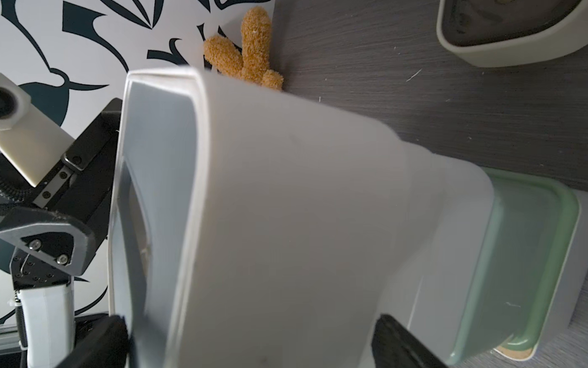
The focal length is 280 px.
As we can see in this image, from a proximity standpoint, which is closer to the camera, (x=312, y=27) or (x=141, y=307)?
(x=141, y=307)

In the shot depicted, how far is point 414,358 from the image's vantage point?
8.0cm

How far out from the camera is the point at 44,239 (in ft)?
0.608

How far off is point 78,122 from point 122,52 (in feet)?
0.590

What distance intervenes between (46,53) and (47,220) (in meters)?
0.547

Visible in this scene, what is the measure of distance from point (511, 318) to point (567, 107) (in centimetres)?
20.3

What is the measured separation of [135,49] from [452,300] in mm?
717

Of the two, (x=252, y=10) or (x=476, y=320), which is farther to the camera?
(x=252, y=10)

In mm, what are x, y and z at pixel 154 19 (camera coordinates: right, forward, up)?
(-330, 606, 361)

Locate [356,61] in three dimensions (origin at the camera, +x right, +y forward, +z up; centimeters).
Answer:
(10.7, 50.5, 20.3)

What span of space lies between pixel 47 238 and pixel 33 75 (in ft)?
1.737

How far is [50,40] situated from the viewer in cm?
50.0

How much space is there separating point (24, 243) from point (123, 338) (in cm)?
16.7

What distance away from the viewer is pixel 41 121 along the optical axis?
20.7cm

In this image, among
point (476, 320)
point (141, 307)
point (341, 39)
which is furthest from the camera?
point (341, 39)

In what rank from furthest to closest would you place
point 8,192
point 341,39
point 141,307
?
point 341,39 → point 8,192 → point 141,307

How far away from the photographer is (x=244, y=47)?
0.631 meters

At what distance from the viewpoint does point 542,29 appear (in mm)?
261

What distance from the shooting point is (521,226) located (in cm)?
20.3

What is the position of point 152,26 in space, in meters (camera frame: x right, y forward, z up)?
(-0.336, 0.608, 0.347)

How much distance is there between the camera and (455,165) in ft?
0.528

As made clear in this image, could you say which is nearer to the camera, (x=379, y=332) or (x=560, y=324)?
(x=379, y=332)

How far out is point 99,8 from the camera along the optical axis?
53.6 cm
